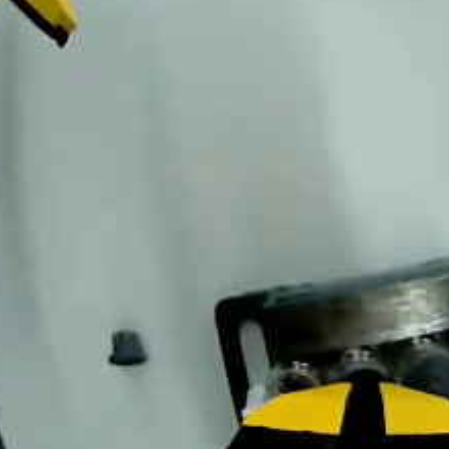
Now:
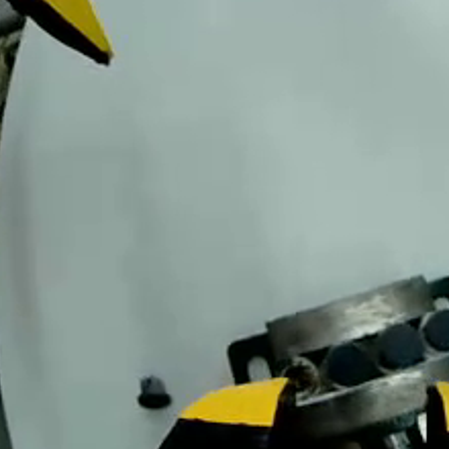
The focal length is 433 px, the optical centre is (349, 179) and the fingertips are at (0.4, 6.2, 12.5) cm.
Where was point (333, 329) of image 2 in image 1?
[349, 329]
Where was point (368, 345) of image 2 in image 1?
[393, 366]
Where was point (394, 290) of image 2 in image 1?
[436, 284]
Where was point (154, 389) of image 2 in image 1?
[129, 347]
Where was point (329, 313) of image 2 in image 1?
[347, 305]
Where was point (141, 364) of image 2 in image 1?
[118, 316]
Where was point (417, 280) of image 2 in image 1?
out of view
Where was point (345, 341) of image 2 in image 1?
[364, 348]
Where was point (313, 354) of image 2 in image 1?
[320, 356]
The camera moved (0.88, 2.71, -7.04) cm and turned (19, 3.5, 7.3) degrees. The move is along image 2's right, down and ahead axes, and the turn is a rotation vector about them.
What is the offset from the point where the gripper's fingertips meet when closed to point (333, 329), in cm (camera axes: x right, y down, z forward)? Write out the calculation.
Same point in image 1: (349, 329)
Lens distortion: small
Without the rotation = (349, 329) rotated by (-19, -3.5, -7.3) degrees = (353, 519)
Disparity in y = 519 - 329 = 190 px
Pixels from centre = 519 - 179 = 340 px
Depth = (focal length * move down - pixels from centre * move ahead) / disparity = (433 * 2.71 - 340 * (-7.04)) / 190 = (1173.43 - (-2393.6)) / 190 = 3567.03 / 190 = 18.8 cm
Right of the camera: about -0.7 cm
Down from the camera: about 6.8 cm
Offset = (right, down, depth) - fingertips = (-0.7, 6.8, 18.8) - (0.4, 6.2, 12.5) = (-1.1, 0.6, 6.3) cm
If I closed now, would that point be between the fingertips? no
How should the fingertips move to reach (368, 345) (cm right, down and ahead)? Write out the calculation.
Same point in image 1: (393, 366)
Lens distortion: large, but it mostly cancels out here
Without the rotation = (393, 366) rotated by (-19, -3.5, -7.3) degrees = (413, 563)
Disparity in y = 563 - 345 = 218 px
Pixels from centre = 563 - 179 = 384 px
Depth = (focal length * move down - pixels from centre * move ahead) / disparity = (433 * 2.71 - 384 * (-7.04)) / 218 = (1173.43 - (-2703.36)) / 218 = 3876.79 / 218 = 17.8 cm
Right of the camera: about 0.8 cm
Down from the camera: about 7.2 cm
Offset = (right, down, depth) - fingertips = (0.8, 7.2, 17.8) - (0.4, 6.2, 12.5) = (0.4, 1.0, 5.3) cm
If I closed now, would that point be between the fingertips? no
